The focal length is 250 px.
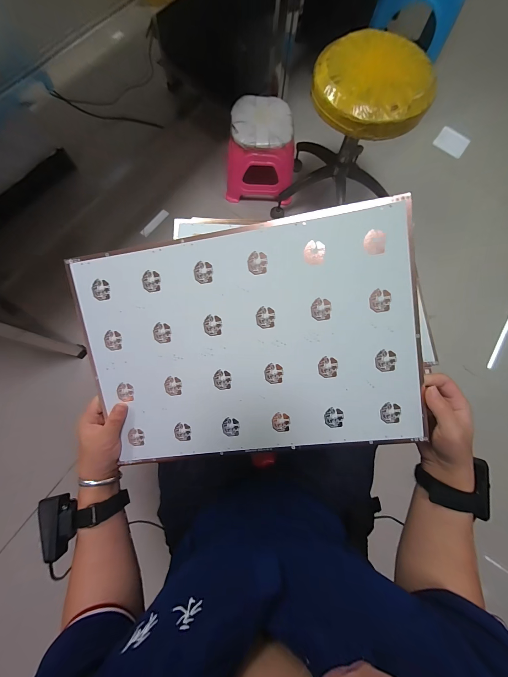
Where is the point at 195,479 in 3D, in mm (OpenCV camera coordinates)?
(-103, 247, 440)

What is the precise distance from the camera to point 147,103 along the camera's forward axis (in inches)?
45.29

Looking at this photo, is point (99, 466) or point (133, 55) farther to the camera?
point (133, 55)

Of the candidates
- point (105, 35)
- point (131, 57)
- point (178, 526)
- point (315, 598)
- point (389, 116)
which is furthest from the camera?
point (131, 57)

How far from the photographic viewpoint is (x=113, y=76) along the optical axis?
1011 millimetres

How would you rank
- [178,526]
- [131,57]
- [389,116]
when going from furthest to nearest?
[131,57] > [389,116] > [178,526]

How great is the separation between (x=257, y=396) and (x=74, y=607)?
323mm

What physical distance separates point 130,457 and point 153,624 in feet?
0.626

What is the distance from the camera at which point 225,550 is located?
0.293 m

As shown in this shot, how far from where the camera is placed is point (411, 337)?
11.83 inches

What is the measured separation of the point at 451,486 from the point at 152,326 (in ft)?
1.399

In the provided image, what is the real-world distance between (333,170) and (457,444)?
95.1cm

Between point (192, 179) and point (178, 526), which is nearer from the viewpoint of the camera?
point (178, 526)

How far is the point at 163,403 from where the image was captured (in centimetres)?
34.9

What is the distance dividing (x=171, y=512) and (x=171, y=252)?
0.451 meters

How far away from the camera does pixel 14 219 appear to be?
0.946 meters

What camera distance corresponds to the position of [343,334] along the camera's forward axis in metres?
0.312

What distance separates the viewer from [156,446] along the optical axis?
0.360 metres

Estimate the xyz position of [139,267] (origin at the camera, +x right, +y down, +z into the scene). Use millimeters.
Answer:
(-146, -90, 321)

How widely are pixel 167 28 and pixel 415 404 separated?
1443 mm

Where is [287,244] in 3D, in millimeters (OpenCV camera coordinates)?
(40, -113, 304)

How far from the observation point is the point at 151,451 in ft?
1.191

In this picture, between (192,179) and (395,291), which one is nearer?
(395,291)
